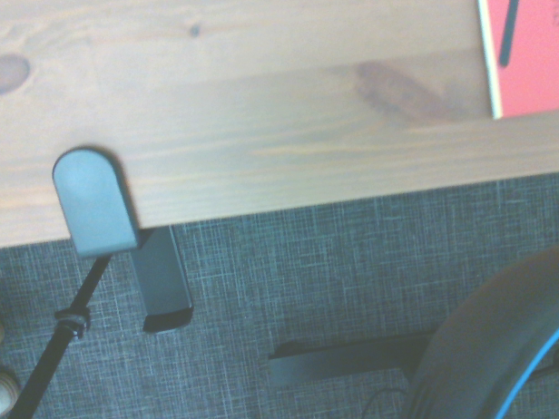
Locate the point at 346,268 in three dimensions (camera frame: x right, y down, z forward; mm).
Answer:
(140, 125, 1151)

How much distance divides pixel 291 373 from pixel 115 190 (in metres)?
0.907

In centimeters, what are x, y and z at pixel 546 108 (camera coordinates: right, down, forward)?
(16.5, -6.3, 34.1)

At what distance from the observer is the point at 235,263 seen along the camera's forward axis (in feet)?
3.741

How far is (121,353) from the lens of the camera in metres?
1.169

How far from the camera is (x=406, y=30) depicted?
0.333 metres

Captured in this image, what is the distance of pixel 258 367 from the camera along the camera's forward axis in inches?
46.46

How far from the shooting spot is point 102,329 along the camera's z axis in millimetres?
1161

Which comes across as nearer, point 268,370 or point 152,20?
point 152,20

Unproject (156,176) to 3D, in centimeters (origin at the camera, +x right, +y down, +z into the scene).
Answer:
(-7.6, -2.1, 34.1)

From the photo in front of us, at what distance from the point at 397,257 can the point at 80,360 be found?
0.697 meters

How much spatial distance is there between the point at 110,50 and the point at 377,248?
891 millimetres

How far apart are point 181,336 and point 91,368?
0.200m

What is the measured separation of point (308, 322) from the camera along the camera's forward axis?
3.831 ft

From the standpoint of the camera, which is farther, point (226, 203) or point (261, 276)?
point (261, 276)

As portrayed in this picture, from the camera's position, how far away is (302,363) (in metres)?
1.156

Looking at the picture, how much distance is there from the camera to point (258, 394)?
118.9 cm

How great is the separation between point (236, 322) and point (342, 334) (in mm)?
227

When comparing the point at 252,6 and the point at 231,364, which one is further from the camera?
the point at 231,364

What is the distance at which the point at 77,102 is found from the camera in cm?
33.2

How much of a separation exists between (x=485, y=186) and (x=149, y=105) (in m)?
0.941
